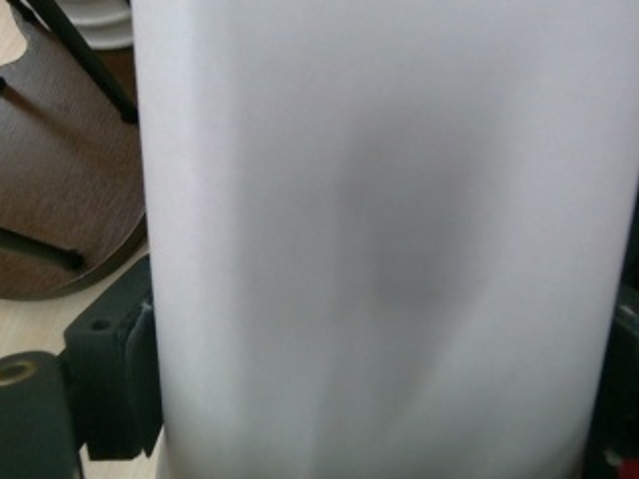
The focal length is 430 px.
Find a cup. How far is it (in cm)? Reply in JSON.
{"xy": [390, 240], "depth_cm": 5.0}
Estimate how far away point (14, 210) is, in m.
0.17
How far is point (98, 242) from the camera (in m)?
0.17
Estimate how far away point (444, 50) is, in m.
0.04
